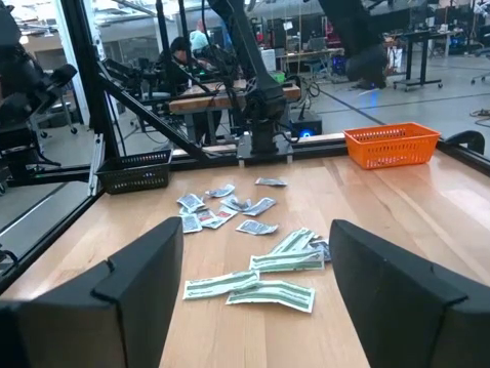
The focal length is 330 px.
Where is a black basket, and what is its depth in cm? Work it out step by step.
Pixel: (131, 173)
Opposite edges: (99, 178), (168, 168)
Span in the image = √((168 − 99)² + (178 − 168)²) = 70 px
Physical span ≈ 14.0 cm
Depth = focal length × physical span ÷ span in the image = 330 × 14.0 ÷ 70 = 66.0 cm
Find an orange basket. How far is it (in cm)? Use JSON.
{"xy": [392, 145], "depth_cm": 62.7}
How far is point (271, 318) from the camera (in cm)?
32.0
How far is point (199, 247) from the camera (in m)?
0.46
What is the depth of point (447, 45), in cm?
433.5
